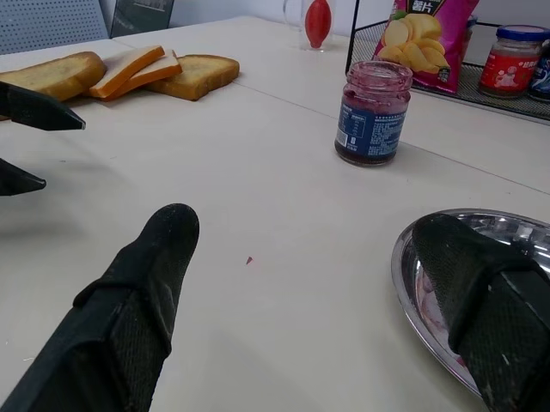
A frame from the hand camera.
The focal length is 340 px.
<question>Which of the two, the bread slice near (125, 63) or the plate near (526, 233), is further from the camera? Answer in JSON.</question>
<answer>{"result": "bread slice"}</answer>
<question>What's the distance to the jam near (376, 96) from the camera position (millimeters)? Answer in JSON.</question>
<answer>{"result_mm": 271}</answer>
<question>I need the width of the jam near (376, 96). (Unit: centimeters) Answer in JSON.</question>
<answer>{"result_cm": 5.5}</answer>
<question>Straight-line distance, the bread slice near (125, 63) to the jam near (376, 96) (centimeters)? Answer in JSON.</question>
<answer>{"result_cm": 32.7}</answer>
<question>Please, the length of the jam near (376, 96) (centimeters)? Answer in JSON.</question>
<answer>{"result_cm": 9.0}</answer>
